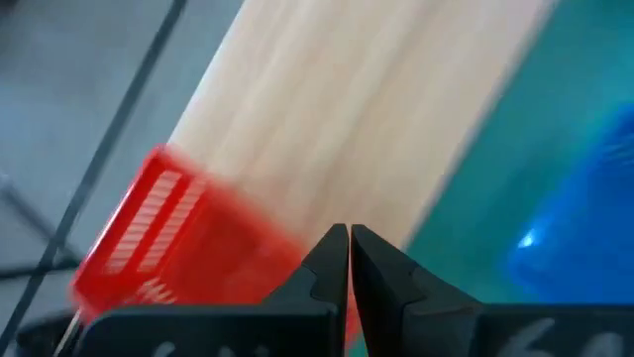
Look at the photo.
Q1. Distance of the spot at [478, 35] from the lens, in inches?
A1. 8.4 in

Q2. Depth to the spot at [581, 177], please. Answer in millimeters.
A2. 219 mm

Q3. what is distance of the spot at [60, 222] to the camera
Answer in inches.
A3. 52.3 in

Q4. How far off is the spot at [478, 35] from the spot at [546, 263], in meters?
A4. 0.163 m

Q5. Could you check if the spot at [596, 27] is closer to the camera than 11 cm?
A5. no

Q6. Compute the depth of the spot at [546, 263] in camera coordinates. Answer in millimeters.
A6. 219 mm

